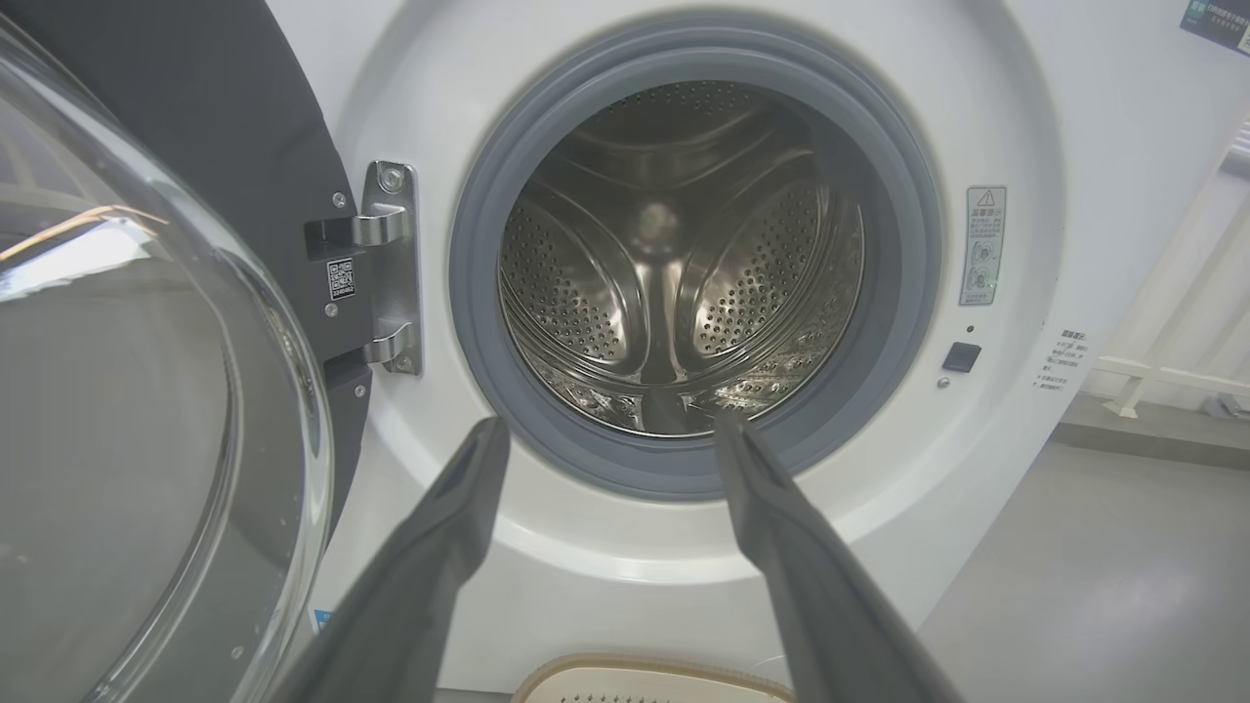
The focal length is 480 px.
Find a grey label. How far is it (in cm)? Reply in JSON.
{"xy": [987, 196], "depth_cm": 29.8}
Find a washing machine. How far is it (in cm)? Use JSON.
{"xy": [805, 213], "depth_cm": 63.1}
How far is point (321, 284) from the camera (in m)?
0.24
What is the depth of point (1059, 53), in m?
0.25
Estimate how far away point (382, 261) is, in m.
0.29
